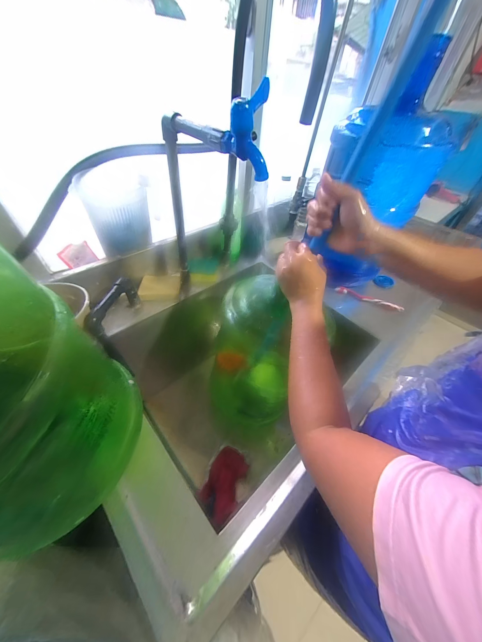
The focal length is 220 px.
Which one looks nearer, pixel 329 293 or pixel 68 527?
pixel 68 527

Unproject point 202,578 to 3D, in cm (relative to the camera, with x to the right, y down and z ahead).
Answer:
(-4.8, 31.7, 27.5)

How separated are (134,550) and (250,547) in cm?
15.1

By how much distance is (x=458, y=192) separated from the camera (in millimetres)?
1369

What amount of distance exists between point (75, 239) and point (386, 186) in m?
0.79

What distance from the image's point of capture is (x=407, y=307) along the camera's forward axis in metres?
0.63

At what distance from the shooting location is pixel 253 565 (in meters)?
0.29

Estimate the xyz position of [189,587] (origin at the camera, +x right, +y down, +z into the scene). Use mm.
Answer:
(-62, 325, 273)

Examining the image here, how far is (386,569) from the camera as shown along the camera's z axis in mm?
142

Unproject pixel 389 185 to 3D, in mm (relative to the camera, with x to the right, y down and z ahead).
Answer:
(363, -330, 546)

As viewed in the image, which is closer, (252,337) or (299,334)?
(299,334)

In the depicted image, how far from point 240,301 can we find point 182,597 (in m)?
0.42

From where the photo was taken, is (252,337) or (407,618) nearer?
(407,618)

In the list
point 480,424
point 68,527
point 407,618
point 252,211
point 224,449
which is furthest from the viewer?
point 252,211

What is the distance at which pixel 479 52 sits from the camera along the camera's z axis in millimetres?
1135

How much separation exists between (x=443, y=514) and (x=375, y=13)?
2583 millimetres

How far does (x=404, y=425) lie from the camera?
214 mm

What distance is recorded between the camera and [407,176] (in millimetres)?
501

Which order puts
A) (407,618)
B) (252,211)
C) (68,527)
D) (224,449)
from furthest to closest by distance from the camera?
1. (252,211)
2. (224,449)
3. (68,527)
4. (407,618)

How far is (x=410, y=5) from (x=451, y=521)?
1439mm

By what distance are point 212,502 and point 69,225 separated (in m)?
0.77

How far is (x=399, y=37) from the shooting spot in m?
0.79

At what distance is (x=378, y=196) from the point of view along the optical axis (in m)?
0.57
